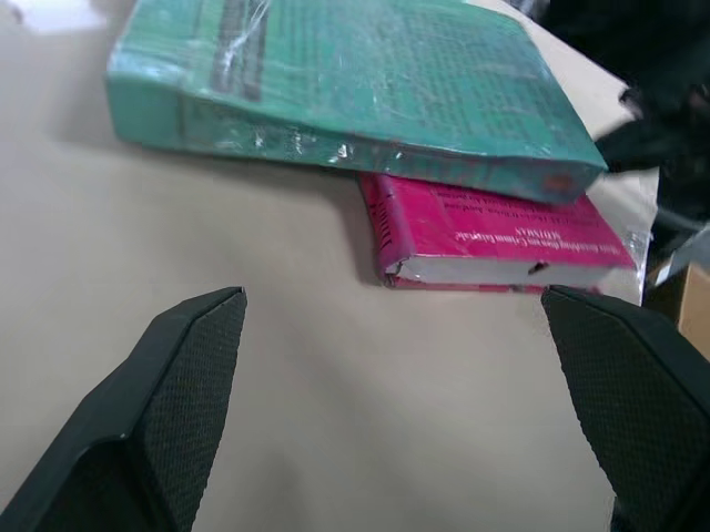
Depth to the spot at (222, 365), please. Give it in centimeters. It's 8.6 cm away.
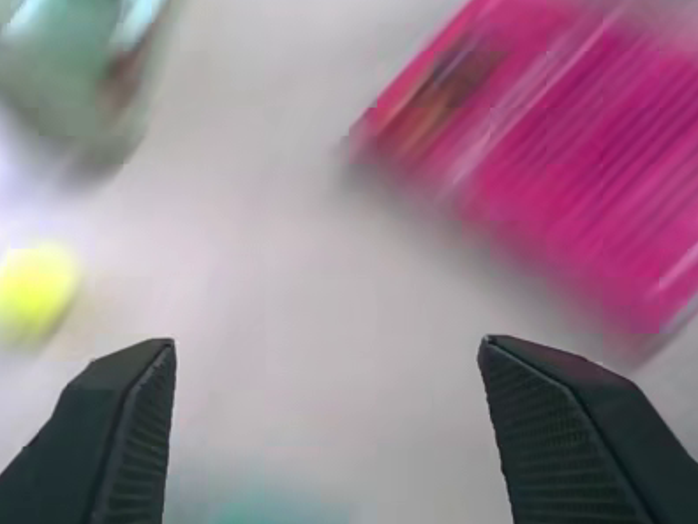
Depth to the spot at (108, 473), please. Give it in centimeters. It's 6.4 cm away.
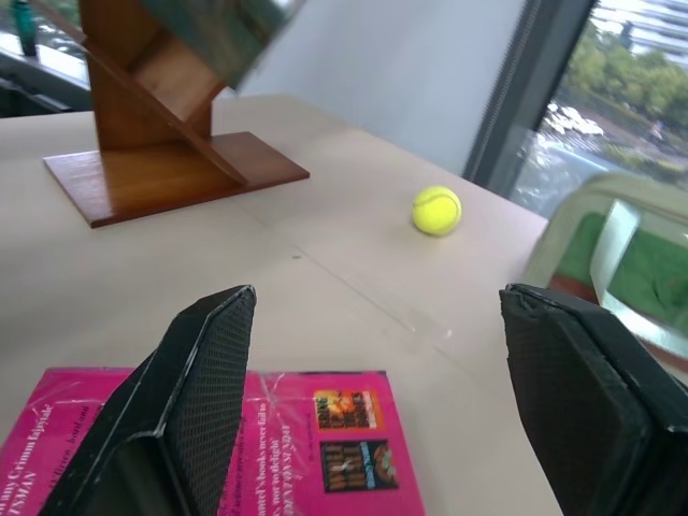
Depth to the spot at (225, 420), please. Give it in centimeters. It's 8.0 cm away.
